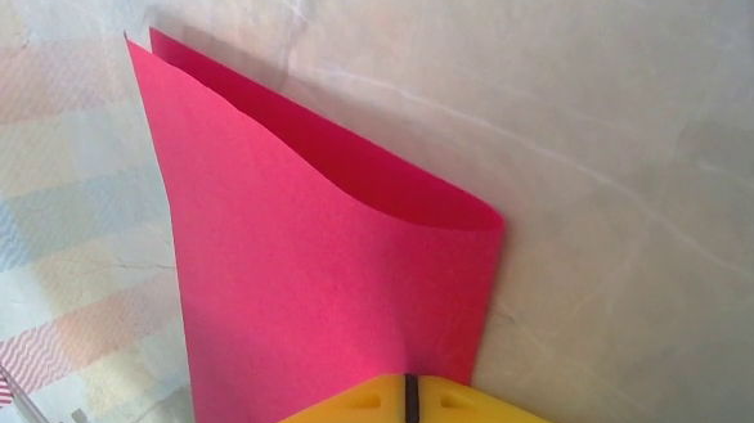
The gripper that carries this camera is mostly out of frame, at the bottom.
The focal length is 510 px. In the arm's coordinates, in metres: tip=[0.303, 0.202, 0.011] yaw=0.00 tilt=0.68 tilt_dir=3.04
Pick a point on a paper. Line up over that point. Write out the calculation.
Paper: pixel (336, 268)
Spot straight below the gripper: (421, 396)
Offset right in the picture ≈ -0.017 m
Offset up in the picture ≈ 0.023 m
Picture right, in the arm's axes = (cos(yaw), sin(yaw)) = (cos(0.00), sin(0.00)) = (1.000, 0.000)
Picture up, in the arm's axes = (-sin(yaw), cos(yaw)) = (0.000, 1.000)
Move = offset right × picture right + offset up × picture up = -0.017 × (1.000, 0.000) + 0.023 × (0.000, 1.000) = (-0.017, 0.023) m
Goal = tip + move = (0.303, 0.202) + (-0.017, 0.023) = (0.286, 0.225) m
Distance to move = √((-0.017)² + 0.023²) = 0.029 m
Lined up already (within 0.02 m)? 0.029 ≥ 0.02, so no
